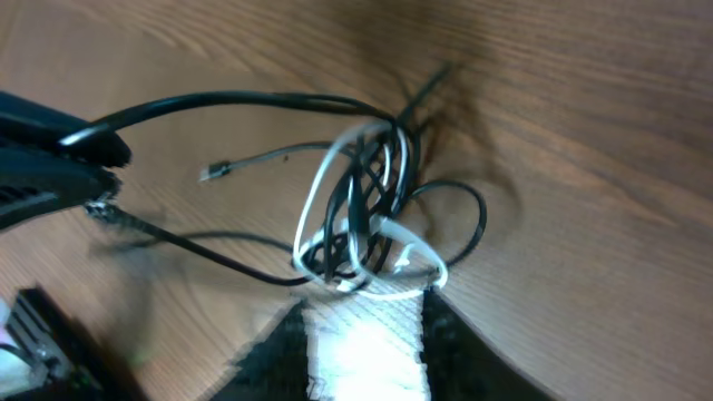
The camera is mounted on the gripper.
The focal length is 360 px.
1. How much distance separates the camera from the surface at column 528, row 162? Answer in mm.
Approximately 260 millimetres.
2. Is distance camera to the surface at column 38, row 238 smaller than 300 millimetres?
No
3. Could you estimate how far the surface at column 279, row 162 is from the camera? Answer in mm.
Approximately 353 millimetres.
